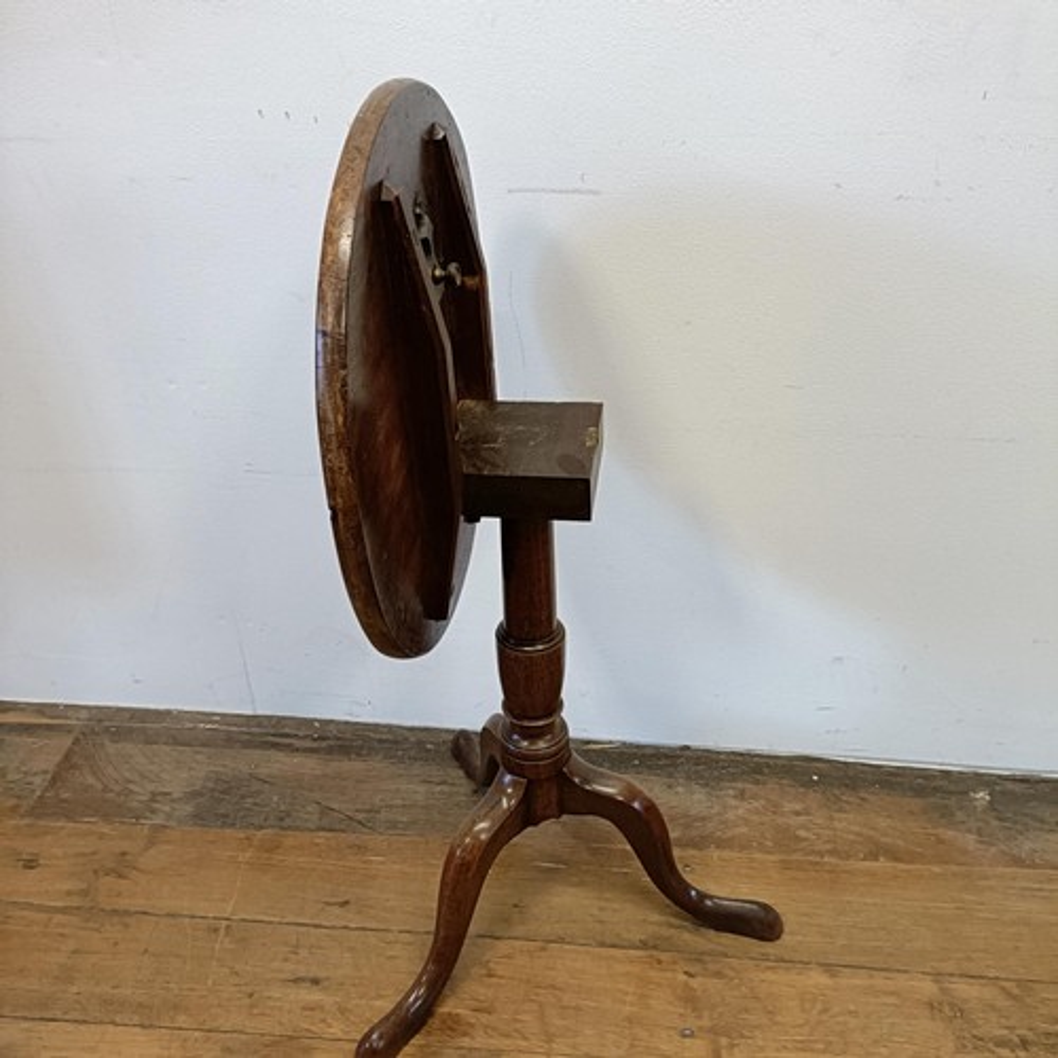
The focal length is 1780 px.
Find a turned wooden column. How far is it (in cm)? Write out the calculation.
Pixel: (532, 652)
Endpoints: (525, 519), (536, 777)
Span in pixels = sqrt((536 - 525)^2 + (777 - 519)^2) = 258 px
True span: about 32.0 cm
Distance from the camera = focal length * true span / span in pixels = 1780 * 32.0 / 258 = 220.8 cm
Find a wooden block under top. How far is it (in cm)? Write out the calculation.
Pixel: (530, 458)
Endpoints: (460, 458), (597, 458)
Span in pixels = 597 - 460 = 137 px
True span: about 15.4 cm
Distance from the camera = focal length * true span / span in pixels = 1780 * 15.4 / 137 = 200.1 cm
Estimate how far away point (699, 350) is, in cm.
231.1
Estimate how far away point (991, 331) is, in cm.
225.9
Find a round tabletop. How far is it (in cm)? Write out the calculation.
Pixel: (400, 360)
Endpoints: (396, 652), (400, 81)
Span in pixels = sqrt((400 - 396)^2 + (652 - 81)^2) = 571 px
True span: about 59.3 cm
Distance from the camera = focal length * true span / span in pixels = 1780 * 59.3 / 571 = 184.9 cm
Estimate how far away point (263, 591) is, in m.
2.656
